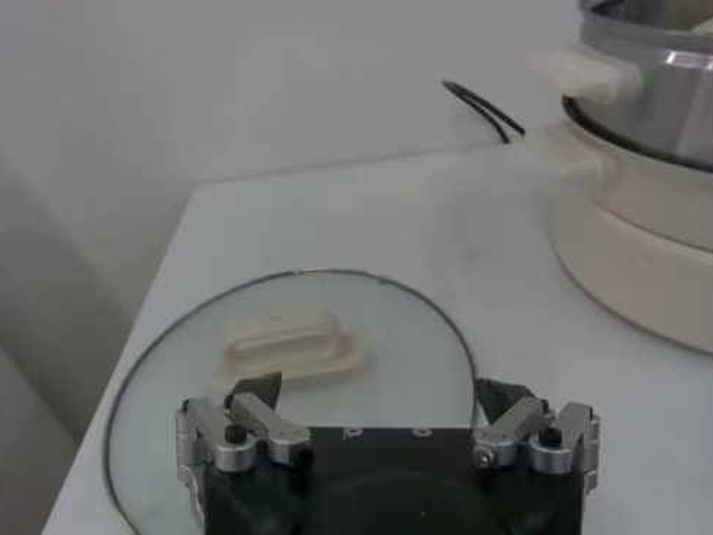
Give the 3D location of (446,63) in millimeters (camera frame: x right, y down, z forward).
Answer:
(116, -264, 618)

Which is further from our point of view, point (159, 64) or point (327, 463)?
point (159, 64)

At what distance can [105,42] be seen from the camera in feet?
1.836

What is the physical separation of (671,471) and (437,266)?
253mm

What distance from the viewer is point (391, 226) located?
547 millimetres

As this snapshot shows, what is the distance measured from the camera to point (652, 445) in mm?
308

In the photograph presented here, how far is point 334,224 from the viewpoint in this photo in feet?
1.839

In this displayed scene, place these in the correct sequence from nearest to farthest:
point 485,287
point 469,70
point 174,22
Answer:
point 485,287
point 174,22
point 469,70

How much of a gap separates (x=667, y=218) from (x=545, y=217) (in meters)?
0.209

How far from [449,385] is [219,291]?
0.250 meters

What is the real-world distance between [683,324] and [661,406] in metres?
0.066

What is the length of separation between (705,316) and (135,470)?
0.412 meters

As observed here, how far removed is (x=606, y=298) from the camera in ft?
1.307

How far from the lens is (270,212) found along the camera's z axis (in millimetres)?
595

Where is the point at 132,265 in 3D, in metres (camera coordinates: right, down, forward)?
(-0.343, -0.003, 0.727)

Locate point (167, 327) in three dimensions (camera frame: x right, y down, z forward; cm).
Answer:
(-17.6, 5.6, 44.2)

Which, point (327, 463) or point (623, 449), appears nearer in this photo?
point (327, 463)

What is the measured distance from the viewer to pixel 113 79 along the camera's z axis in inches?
22.95

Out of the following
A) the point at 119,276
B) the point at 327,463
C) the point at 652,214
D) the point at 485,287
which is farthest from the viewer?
the point at 119,276

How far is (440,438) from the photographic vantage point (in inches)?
6.43

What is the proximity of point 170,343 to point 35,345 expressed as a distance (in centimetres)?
53.0

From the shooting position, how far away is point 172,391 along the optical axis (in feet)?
1.234
